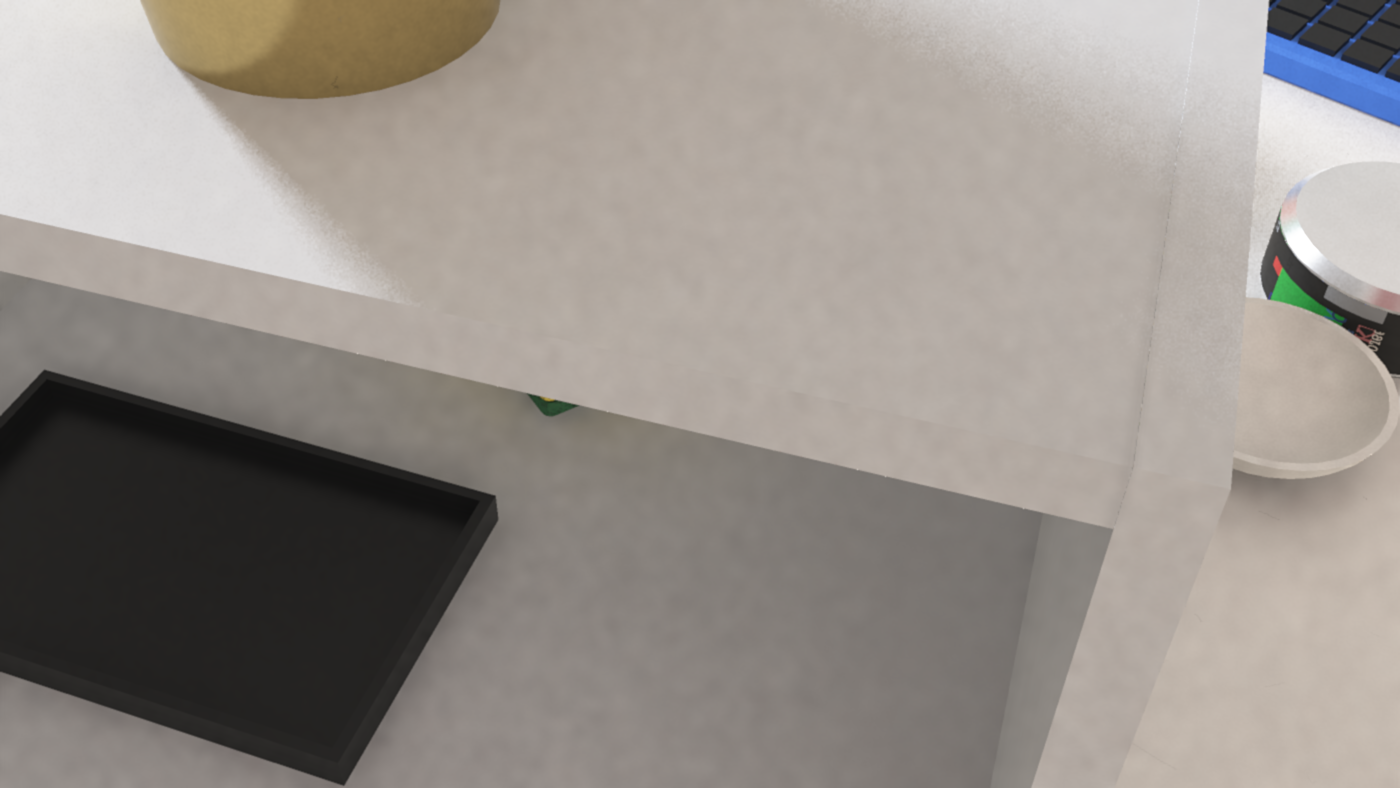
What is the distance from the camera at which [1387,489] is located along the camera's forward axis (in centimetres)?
48.9

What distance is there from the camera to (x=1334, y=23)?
25.85 inches

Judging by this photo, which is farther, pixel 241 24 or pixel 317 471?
pixel 317 471

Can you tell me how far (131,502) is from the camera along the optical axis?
45.6 cm

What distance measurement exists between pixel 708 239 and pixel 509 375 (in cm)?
3.5

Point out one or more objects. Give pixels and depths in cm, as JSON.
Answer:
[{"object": "tray", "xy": [220, 571], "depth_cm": 43.8}]

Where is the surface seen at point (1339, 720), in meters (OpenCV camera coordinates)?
(0.177, 0.090, 0.427)

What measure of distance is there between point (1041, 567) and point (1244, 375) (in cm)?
17.1

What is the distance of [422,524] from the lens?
45.2 centimetres

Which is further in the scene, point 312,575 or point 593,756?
point 312,575

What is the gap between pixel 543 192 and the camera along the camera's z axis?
0.752ft

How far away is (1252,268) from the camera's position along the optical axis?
56.6cm

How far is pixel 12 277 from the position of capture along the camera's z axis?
52.2 centimetres

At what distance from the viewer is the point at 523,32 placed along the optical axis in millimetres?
260

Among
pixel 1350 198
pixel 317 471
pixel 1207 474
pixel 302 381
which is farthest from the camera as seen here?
pixel 1350 198

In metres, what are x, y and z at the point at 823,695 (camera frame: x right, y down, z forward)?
(0.033, 0.081, 0.415)

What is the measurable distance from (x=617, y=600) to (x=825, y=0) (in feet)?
0.71

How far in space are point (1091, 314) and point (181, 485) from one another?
327mm
